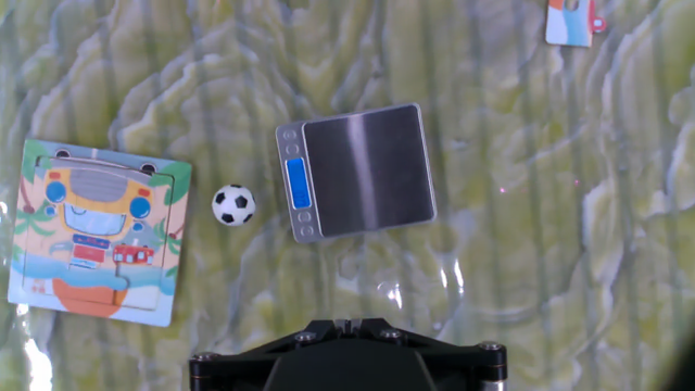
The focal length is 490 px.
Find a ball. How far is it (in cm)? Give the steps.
Position in the image: (232, 201)
Endpoints: (212, 205), (255, 205)
Size in the image = 255 - 212 = 43 px
Physical size ≈ 3.5 cm
Depth = focal length * physical size / size in the image = 490 * 3.5 / 43 = 39.9 cm
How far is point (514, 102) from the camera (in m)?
0.428
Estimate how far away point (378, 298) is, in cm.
44.2
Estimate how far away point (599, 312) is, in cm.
44.3
